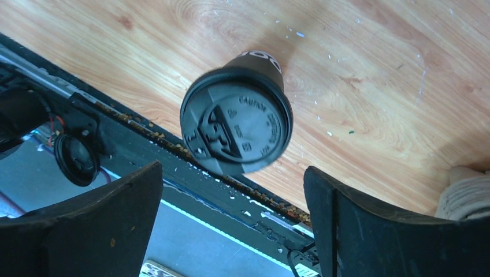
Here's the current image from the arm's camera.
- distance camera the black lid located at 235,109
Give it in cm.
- 17.7 cm.
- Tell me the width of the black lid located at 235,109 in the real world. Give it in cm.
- 8.2 cm.
